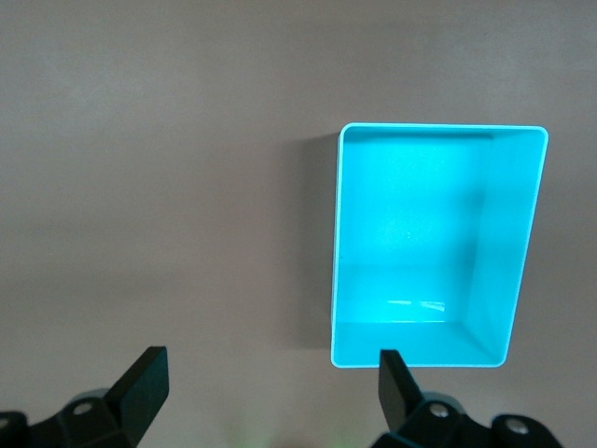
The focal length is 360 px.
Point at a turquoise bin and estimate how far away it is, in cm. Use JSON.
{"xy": [436, 200], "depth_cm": 52.8}
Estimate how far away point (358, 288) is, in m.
0.57
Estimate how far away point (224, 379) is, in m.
0.61
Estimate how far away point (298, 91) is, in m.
0.48
